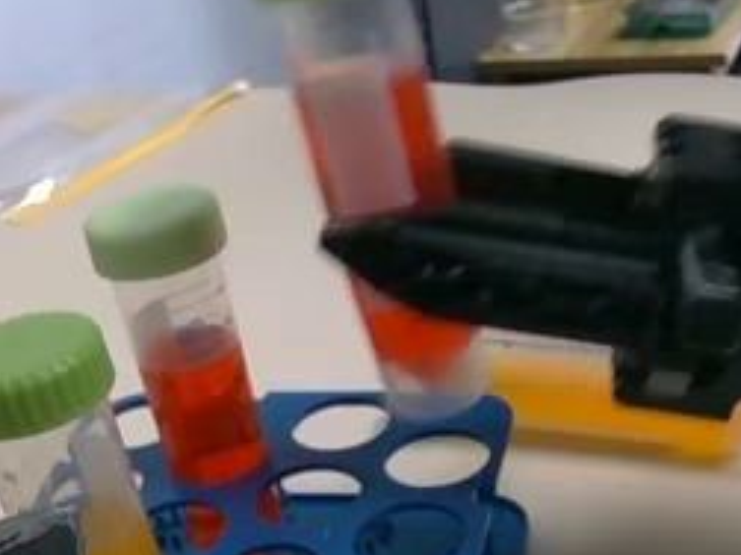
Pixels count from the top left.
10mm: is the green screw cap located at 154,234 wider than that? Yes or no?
yes

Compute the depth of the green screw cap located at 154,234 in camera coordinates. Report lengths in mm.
The scene depth at the green screw cap located at 154,234 is 281mm.

